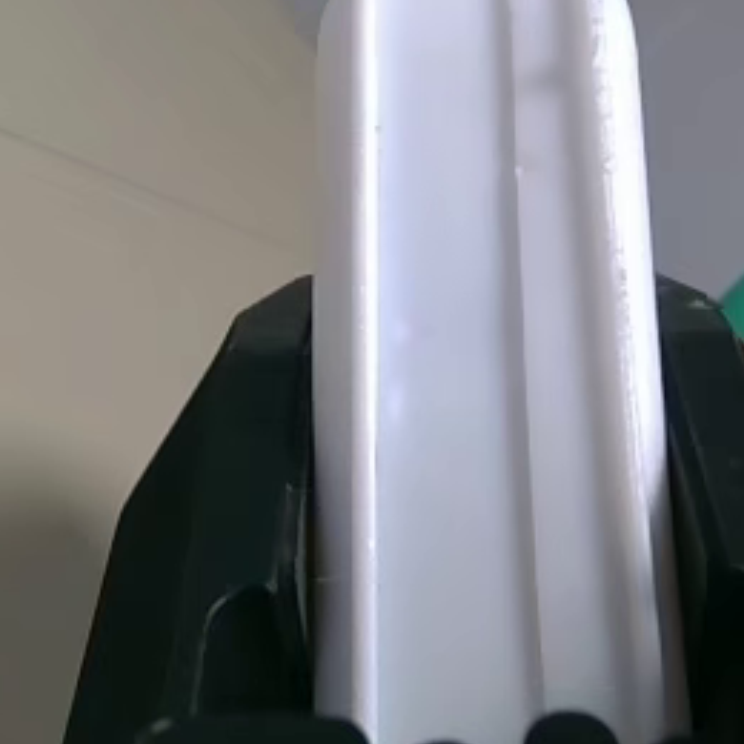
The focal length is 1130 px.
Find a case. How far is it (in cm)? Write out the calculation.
Pixel: (473, 153)
Edges: (316, 363), (655, 341)
Size in pixels = √((655 − 316)² + (363 − 341)²) = 340 px
Actual size ≈ 2.7 cm
Depth = focal length × actual size ÷ size in pixels = 1130 × 2.7 ÷ 340 = 9.0 cm
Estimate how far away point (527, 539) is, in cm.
8.4
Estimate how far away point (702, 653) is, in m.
0.079
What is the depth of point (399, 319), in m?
0.091
